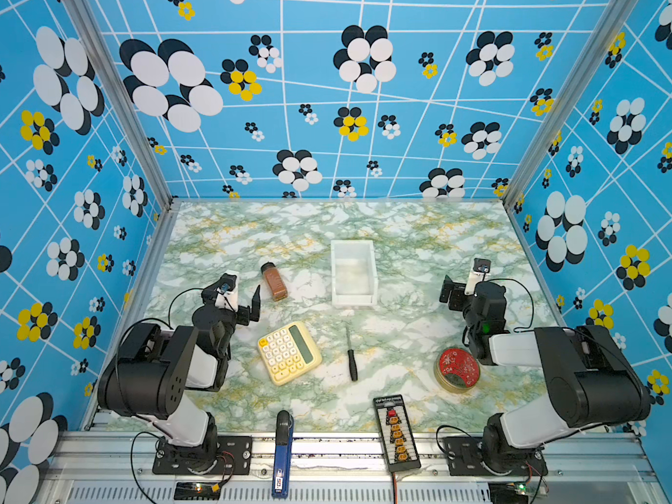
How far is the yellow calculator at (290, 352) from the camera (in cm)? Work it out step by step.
True size ≈ 13.8 cm
Opposite edges: (264, 365), (315, 340)
Size in pixels = √((315 - 264)² + (365 - 340)²) = 57 px
Focal length ≈ 360 px
Distance = focal length · true size / size in pixels = 360 · 13.8 / 57 = 87.2 cm
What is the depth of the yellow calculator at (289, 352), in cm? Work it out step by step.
True size ≈ 13.0 cm
Opposite edges: (277, 328), (301, 376)
Size in pixels = √((301 - 277)² + (376 - 328)²) = 54 px
Distance = focal length · true size / size in pixels = 360 · 13.0 / 54 = 86.7 cm
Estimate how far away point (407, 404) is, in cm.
81.8
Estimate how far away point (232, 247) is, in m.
1.11
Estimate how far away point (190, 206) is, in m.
1.22
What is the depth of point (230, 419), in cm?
80.1
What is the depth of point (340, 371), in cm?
86.1
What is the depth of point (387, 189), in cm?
124.7
